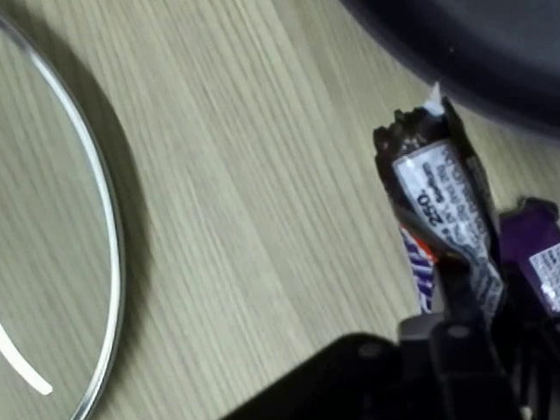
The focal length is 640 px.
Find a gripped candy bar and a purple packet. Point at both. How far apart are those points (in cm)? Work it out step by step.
Gripped candy bar: pixel (429, 163), depth ≈ 15.5 cm
Purple packet: pixel (533, 241), depth ≈ 24.5 cm
Offset in the image plane ≈ 5.3 cm
Depth offset = 24.5 - 15.5 = 9.0 cm
Straight-line distance = √(offset in the image plane² + depth offset²) = √(5.3² + 9.0²) = 10.4 cm
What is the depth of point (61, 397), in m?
0.305
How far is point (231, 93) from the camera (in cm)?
27.5
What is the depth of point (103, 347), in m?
0.288
